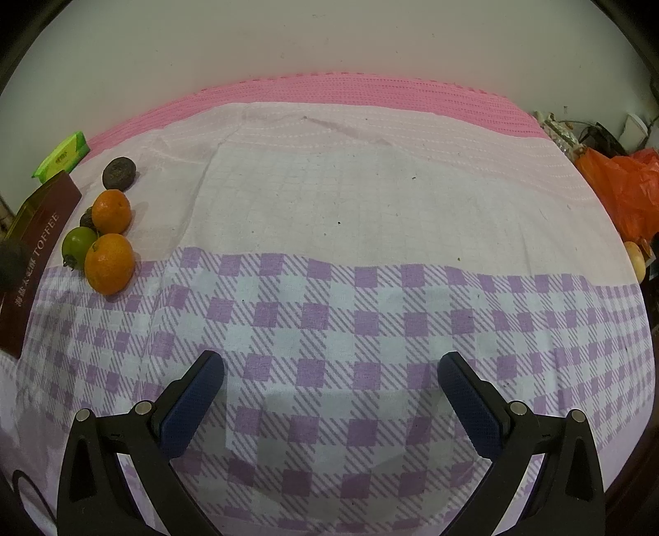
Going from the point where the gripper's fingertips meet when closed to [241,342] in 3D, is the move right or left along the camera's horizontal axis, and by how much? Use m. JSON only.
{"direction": "left", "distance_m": 0.039}

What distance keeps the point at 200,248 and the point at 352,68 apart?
0.350m

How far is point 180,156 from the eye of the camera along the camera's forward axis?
181mm

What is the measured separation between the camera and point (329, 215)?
0.455 ft

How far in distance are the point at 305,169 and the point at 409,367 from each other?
136 mm

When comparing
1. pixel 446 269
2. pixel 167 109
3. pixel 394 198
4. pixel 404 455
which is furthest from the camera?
pixel 167 109

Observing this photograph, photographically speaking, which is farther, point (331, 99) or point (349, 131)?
point (331, 99)

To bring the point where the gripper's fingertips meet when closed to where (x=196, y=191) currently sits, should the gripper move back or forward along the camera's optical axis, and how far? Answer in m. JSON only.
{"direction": "forward", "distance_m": 0.021}

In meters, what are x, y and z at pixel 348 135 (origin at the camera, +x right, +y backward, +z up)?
(0.015, -0.185, 0.119)

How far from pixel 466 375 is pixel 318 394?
0.057 metres

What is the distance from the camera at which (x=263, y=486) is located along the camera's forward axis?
7.3 cm

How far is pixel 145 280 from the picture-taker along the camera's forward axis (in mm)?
118

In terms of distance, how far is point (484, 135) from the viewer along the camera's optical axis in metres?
0.211

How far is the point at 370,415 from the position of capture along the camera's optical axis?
90mm

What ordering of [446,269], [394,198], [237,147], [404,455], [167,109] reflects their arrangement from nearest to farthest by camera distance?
[404,455], [446,269], [394,198], [237,147], [167,109]

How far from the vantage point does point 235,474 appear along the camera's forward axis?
0.075 metres

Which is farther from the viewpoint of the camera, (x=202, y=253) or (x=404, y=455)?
(x=202, y=253)

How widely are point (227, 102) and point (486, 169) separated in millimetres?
306

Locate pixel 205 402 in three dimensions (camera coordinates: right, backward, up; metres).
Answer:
(-0.047, -0.079, -0.046)

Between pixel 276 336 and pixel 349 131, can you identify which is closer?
pixel 276 336

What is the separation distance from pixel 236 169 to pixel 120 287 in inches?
4.39

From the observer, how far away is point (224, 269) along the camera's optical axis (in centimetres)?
11.9

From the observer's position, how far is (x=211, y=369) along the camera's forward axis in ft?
0.285

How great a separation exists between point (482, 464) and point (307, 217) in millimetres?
155

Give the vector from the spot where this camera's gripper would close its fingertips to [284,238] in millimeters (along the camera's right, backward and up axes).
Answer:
(-25, -1, 58)

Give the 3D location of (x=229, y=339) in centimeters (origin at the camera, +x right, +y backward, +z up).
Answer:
(-4.4, -10.2, -2.6)

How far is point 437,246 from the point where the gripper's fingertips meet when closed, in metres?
0.079
